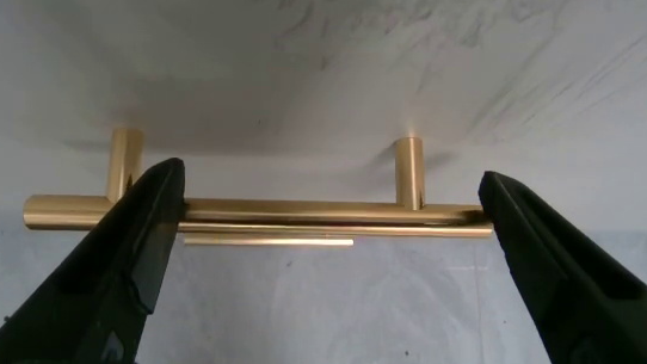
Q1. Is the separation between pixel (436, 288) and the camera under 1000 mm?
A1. yes

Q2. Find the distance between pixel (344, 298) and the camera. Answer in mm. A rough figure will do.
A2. 500

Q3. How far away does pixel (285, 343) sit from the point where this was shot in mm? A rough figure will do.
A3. 490

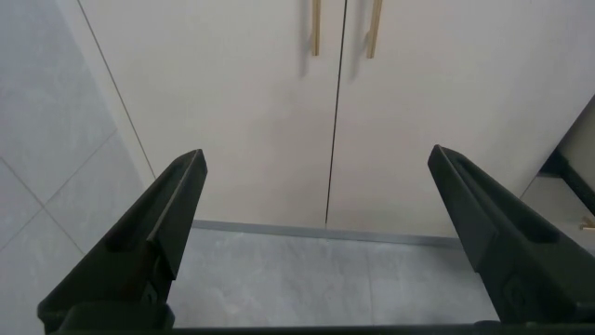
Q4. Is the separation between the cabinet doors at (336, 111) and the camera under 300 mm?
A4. no

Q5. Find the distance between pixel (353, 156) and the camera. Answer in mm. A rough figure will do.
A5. 583

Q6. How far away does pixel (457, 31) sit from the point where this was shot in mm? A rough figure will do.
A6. 411

